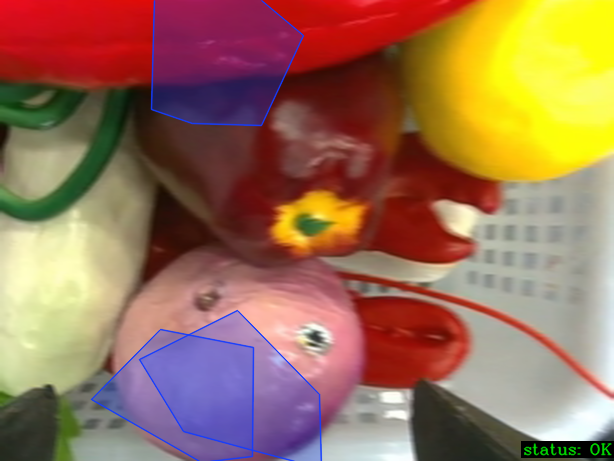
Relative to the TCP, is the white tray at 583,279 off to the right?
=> yes
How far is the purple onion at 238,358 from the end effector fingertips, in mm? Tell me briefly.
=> It's 19mm.
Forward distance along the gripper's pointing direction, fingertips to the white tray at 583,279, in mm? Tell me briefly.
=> Roughly 56mm ahead of the tips.
